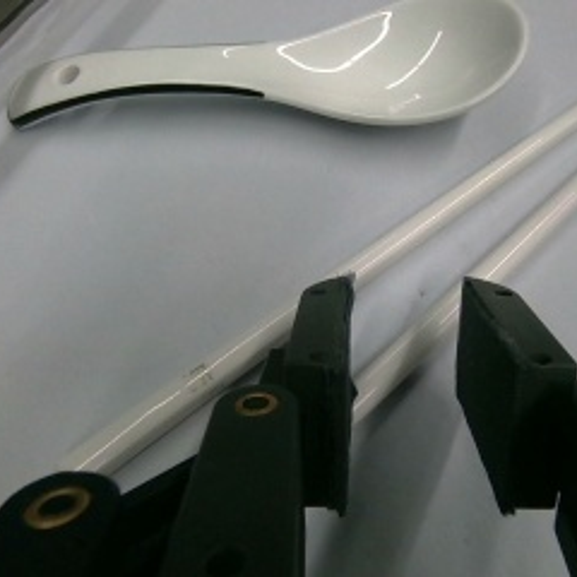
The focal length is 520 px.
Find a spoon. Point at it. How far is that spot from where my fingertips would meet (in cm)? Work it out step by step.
Where the fingertips would meet: at (407, 318), depth: about 11.2 cm
Spoon: at (397, 68), depth: about 15.0 cm
Ahead = object depth - fingertip depth = 15.0 - 11.2 = 3.8 cm
Right of the fingertips: about 0.1 cm
Down from the fingertips: about -7.0 cm
Straight-line distance = sqrt(ahead^2 + right^2 + down^2) = sqrt(3.8^2 + 0.1^2 + (-7.0)^2) = 8.0 cm
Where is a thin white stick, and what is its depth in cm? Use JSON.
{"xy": [99, 455], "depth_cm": 10.7}
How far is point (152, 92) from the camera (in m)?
0.132
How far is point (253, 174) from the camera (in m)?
0.137
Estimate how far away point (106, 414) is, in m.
0.111
